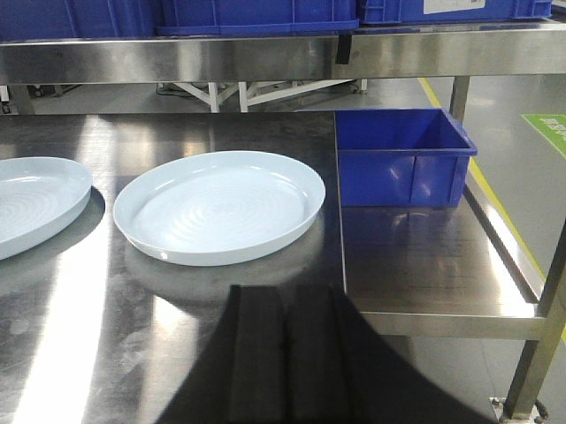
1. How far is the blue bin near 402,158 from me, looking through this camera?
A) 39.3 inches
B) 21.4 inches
A)
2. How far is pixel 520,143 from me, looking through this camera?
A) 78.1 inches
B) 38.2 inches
A)
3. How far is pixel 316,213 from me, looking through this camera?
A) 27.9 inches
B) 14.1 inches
B)
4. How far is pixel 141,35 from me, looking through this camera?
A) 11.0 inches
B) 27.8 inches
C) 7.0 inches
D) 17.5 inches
B)
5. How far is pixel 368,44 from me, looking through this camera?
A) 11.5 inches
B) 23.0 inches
B)
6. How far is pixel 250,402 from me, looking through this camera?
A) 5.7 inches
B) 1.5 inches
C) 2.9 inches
C)
